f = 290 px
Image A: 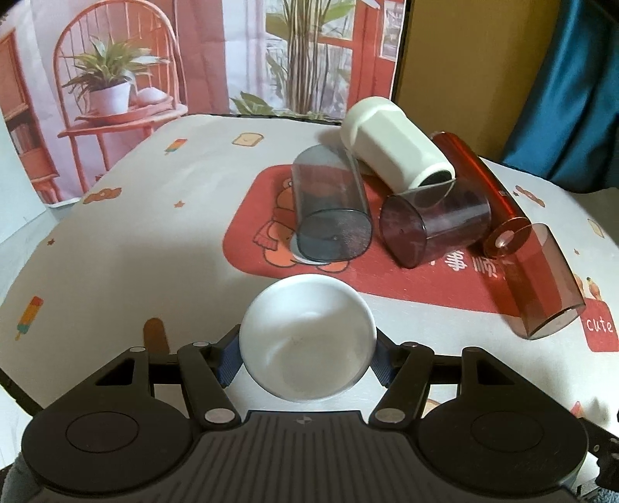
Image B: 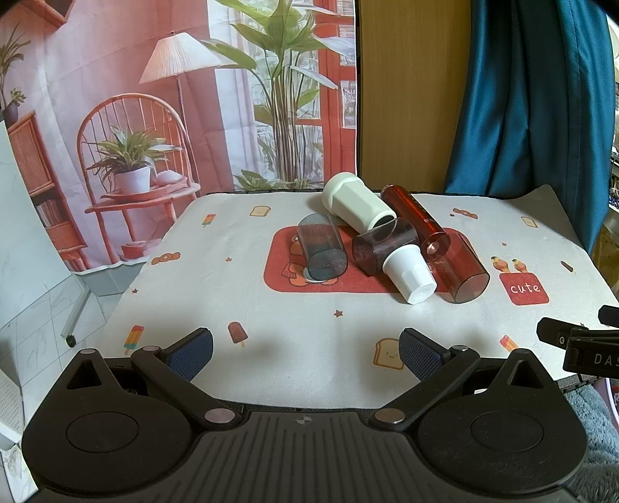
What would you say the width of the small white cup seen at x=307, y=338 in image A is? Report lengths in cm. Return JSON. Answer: {"value_cm": 6.2}
